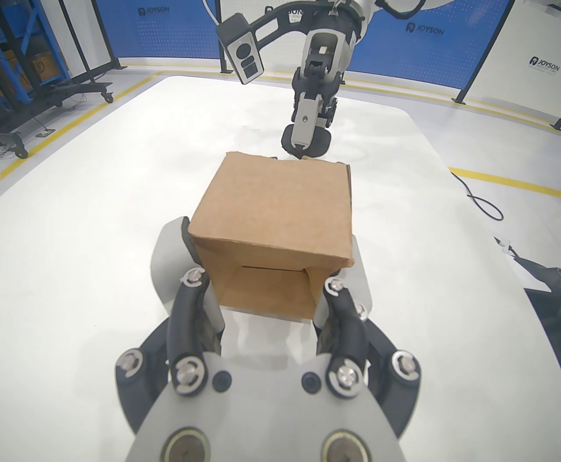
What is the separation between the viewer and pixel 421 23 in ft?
6.434

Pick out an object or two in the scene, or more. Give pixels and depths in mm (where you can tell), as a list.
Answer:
- blue wall panels [420, 29]: 2008 mm
- white panel [540, 62]

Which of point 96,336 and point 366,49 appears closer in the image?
point 96,336

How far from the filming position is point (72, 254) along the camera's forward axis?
0.181 metres

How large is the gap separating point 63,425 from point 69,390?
0.065 ft

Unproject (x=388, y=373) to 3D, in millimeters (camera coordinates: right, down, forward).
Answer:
(40, 46, 66)

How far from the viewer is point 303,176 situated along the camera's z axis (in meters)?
0.132

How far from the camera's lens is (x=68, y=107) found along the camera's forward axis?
1830mm

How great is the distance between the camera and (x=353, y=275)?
10.1 centimetres

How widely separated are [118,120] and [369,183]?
0.417 m

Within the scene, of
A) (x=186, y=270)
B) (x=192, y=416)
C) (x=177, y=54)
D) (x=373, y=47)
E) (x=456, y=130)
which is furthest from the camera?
(x=177, y=54)

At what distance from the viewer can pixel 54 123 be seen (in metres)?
1.624

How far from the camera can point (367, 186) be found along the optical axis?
27.9 centimetres

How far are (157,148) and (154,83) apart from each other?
2.773 m

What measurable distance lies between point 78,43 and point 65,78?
1.357ft

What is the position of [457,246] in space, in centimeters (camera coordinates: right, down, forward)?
(21.1, 1.3, 22.3)

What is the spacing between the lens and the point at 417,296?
18.1 centimetres

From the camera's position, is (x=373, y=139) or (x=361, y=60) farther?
(x=361, y=60)
